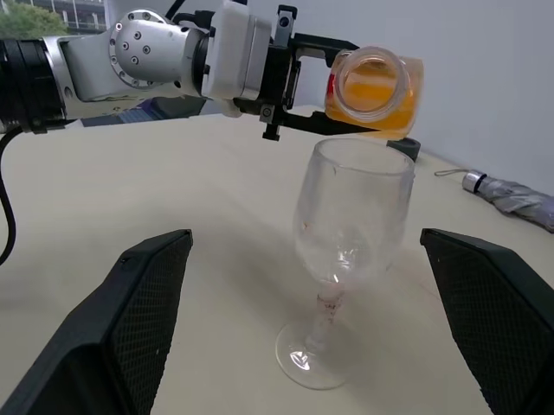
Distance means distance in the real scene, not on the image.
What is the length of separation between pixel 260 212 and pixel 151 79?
0.772 ft

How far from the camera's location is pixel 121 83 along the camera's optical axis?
0.259m

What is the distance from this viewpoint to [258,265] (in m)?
0.363

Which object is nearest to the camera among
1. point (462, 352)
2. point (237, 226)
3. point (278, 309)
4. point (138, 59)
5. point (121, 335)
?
point (121, 335)

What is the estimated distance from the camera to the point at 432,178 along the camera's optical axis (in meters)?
0.609

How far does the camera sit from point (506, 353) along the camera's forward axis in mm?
67

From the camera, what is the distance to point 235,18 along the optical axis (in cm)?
18.5

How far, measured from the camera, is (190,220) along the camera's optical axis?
422mm

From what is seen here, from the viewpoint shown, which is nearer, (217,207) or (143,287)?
(143,287)

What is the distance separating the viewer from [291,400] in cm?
24.3

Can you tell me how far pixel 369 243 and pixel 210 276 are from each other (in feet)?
0.619

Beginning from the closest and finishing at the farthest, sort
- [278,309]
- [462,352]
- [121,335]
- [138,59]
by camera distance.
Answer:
[121,335]
[462,352]
[138,59]
[278,309]

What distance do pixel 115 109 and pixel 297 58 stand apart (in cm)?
15.7

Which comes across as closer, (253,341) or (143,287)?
(143,287)

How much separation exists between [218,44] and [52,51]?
5.77 inches

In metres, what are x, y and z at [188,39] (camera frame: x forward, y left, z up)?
(0.244, 0.061, 0.122)

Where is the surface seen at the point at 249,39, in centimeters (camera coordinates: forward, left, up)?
(19.6, 1.3, 9.8)

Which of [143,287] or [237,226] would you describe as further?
[237,226]

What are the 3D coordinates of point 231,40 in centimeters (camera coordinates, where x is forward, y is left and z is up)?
(19.0, 2.3, 9.4)

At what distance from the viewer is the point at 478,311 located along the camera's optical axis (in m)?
0.076

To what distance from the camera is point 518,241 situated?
1.505 feet

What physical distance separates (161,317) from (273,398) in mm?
201
